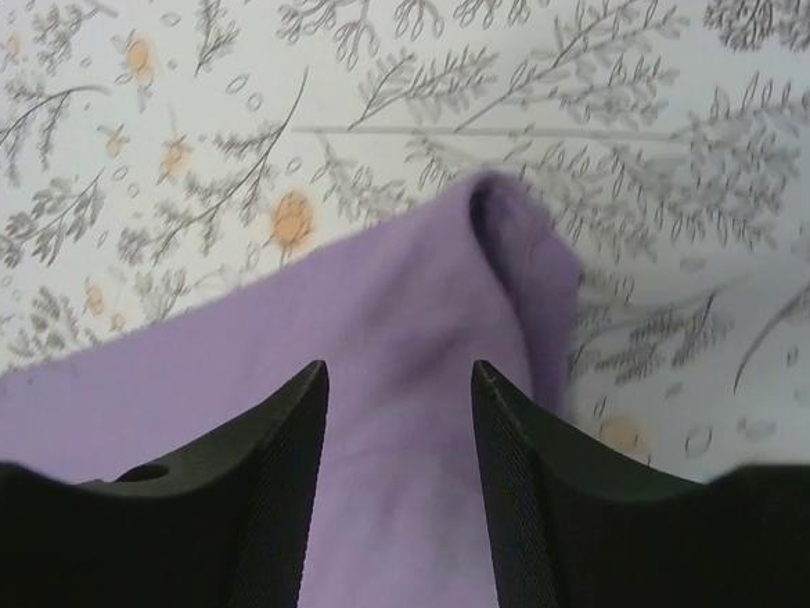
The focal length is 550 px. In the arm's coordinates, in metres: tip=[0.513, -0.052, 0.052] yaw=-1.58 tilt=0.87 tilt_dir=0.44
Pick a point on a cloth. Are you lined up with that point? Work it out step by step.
Cloth: pixel (463, 281)
Spot straight below the gripper: (451, 348)
Gap right in the image ≈ 0.005 m
Gap up in the image ≈ 0.023 m
Image right, in the arm's axes = (cos(yaw), sin(yaw)) = (cos(-1.58), sin(-1.58)) = (-0.009, -1.000)
Image up, in the arm's axes = (-sin(yaw), cos(yaw)) = (1.000, -0.009)
Move = gap right × image right + gap up × image up = 0.005 × (-0.009, -1.000) + 0.023 × (1.000, -0.009) = (0.023, -0.005) m
Goal = tip + move = (0.513, -0.052) + (0.023, -0.005) = (0.536, -0.057) m
Distance to move = √(0.023² + (-0.005)²) = 0.024 m
Lined up (within 0.02 m)? 0.024 ≥ 0.02, so no
